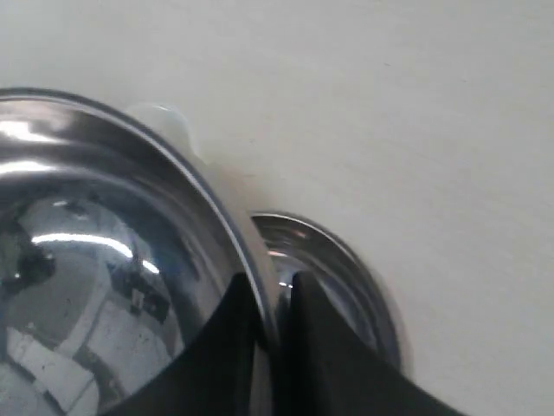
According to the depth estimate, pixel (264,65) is 31.7 cm from the camera.
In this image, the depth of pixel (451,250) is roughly 20.5 cm.
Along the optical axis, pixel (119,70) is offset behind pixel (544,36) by 19.6 cm.
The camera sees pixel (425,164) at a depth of 22.7 cm.
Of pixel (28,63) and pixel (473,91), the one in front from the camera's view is pixel (473,91).
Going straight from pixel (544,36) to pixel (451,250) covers 12.1 cm.
